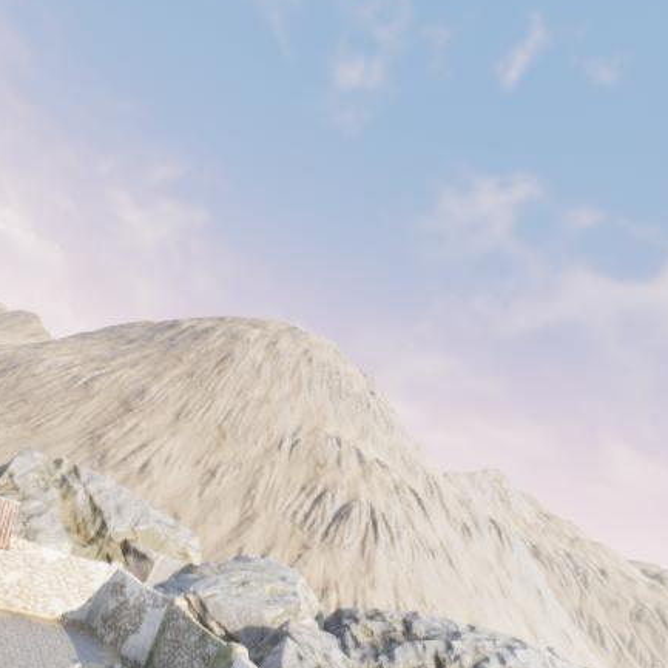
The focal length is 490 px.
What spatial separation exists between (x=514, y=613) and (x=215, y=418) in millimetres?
46869

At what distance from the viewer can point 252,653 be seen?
68.9 ft

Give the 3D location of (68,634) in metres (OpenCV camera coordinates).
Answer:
(-12.78, 14.55, 23.26)

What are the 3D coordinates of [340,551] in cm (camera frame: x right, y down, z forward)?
(46, 2206, 4969)

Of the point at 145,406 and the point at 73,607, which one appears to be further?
the point at 145,406

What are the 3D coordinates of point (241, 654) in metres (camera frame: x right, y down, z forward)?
(-3.44, 11.84, 18.03)

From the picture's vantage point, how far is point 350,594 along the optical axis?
44.8 m

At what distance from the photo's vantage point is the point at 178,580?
28.1 m

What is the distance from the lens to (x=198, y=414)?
66372mm

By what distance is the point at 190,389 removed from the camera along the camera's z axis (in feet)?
235

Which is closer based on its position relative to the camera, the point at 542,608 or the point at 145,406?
the point at 145,406

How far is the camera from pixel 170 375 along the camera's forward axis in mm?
74256

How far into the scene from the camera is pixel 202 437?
205 feet

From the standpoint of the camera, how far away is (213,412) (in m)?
68.1

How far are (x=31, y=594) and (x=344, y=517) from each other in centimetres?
3446

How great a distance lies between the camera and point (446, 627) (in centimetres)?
2637

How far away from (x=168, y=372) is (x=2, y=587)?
52631 millimetres

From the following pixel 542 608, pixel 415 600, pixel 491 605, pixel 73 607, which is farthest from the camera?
pixel 542 608

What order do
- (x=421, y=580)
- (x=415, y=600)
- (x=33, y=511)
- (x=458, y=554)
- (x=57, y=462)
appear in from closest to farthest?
(x=33, y=511) < (x=57, y=462) < (x=415, y=600) < (x=421, y=580) < (x=458, y=554)

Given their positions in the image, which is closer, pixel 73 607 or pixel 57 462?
pixel 73 607

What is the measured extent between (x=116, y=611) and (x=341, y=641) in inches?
459

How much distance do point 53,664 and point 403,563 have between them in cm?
3966

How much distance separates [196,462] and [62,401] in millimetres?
20692
